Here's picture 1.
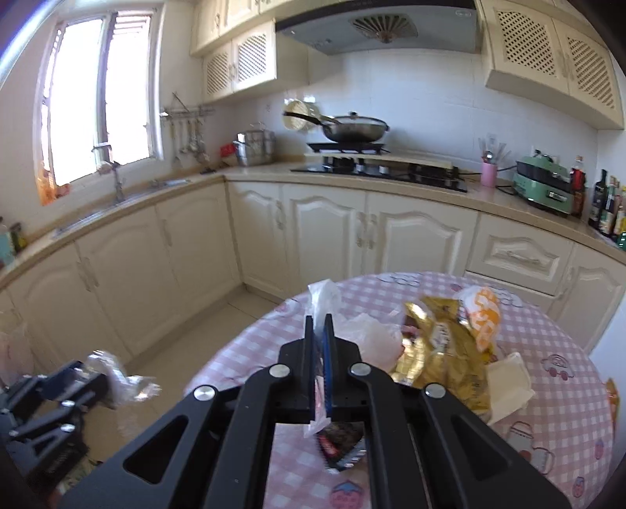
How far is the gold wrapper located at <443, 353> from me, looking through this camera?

roughly 0.15 m

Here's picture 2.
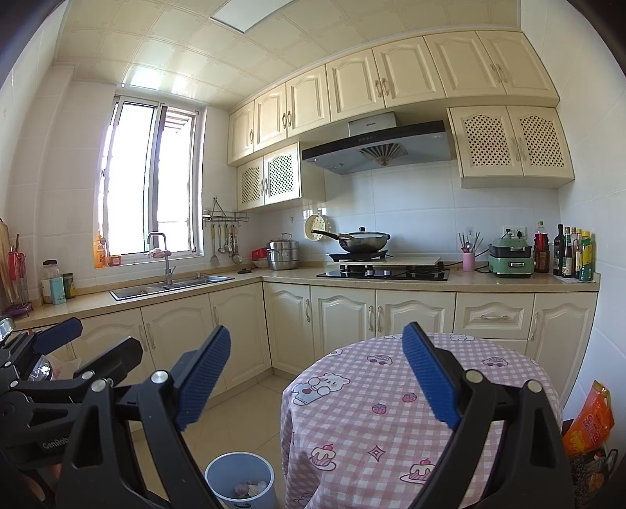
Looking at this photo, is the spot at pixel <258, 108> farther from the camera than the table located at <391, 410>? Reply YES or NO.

YES

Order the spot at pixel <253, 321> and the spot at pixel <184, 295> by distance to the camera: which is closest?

the spot at pixel <184, 295>

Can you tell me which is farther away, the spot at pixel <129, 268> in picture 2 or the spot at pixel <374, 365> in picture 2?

the spot at pixel <129, 268> in picture 2

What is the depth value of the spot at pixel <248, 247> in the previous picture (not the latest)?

roughly 1.34 m

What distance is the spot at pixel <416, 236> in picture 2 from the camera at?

roughly 1.56 m

